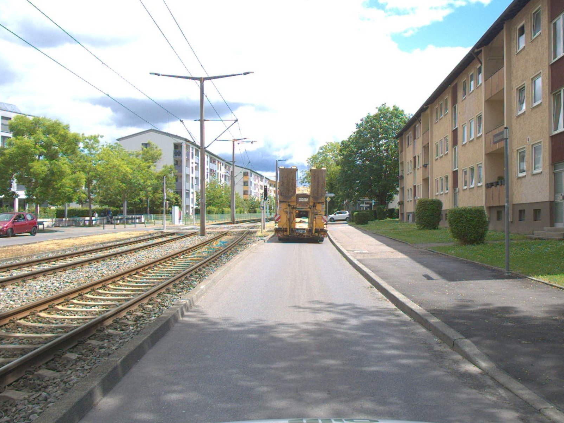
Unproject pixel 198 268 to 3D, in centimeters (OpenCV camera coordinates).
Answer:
(-226, 147, 1550)

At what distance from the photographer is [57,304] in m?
9.98

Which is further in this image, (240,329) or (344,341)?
(240,329)

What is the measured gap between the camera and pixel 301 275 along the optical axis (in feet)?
43.7

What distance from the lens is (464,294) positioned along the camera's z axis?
30.5 ft

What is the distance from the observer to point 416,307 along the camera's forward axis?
8.36 m

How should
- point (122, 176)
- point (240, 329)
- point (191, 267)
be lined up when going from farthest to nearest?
point (122, 176)
point (191, 267)
point (240, 329)

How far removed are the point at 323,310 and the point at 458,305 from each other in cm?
200

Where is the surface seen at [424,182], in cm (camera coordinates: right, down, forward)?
(1274, -248, 5048)

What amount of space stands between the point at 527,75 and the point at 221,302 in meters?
21.0

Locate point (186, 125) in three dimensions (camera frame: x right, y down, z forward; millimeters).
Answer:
(-6167, -5287, 36956)

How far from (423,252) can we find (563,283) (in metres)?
8.69

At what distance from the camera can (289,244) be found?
25997 millimetres

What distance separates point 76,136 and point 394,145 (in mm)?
38659

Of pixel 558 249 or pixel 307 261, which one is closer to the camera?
pixel 558 249

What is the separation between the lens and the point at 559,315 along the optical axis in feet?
23.7

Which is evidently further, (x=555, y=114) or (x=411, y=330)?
(x=555, y=114)

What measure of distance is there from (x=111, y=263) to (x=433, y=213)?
2112 cm

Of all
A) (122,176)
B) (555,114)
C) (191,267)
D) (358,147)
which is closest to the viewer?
(191,267)

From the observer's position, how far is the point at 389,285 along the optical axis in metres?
10.8

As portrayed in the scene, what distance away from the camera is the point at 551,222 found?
73.7 feet

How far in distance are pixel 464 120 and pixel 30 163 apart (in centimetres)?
2910

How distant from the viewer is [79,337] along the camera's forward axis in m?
7.11
